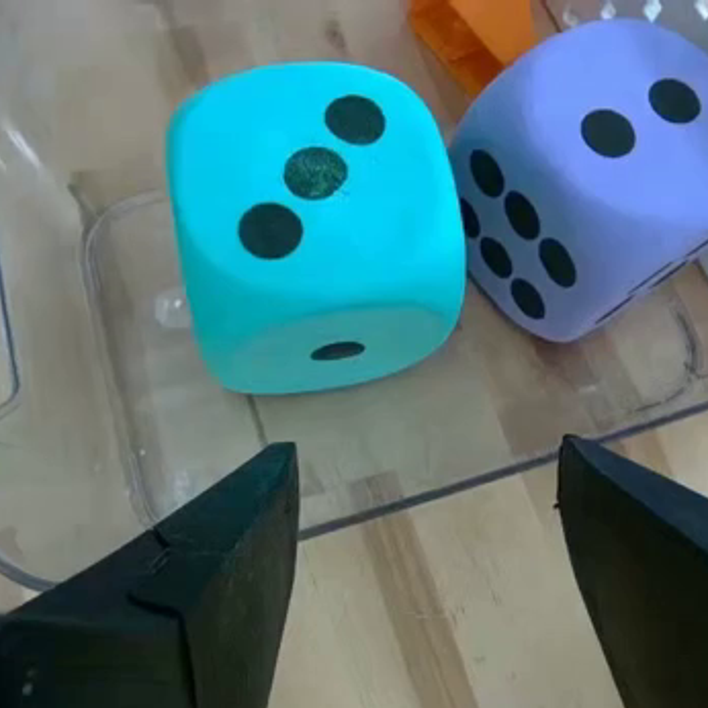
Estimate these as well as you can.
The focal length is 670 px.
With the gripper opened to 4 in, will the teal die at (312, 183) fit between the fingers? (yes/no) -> yes
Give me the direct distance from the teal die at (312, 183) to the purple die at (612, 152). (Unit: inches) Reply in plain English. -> The real-world distance between the teal die at (312, 183) and the purple die at (612, 152) is approximately 4 in.
